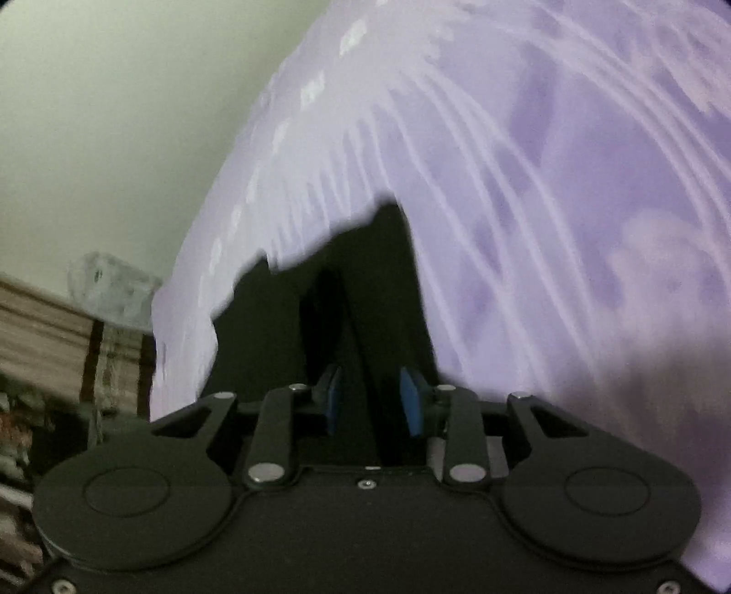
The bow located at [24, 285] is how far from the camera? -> There isn't a bow in this view.
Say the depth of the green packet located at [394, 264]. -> I'd need a view that shows the green packet, and this one doesn't.
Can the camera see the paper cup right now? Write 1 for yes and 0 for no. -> 0
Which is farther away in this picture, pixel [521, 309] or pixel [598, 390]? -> Pixel [521, 309]
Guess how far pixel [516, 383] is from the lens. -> About 5 inches
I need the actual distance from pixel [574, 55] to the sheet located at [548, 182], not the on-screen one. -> About 3 inches
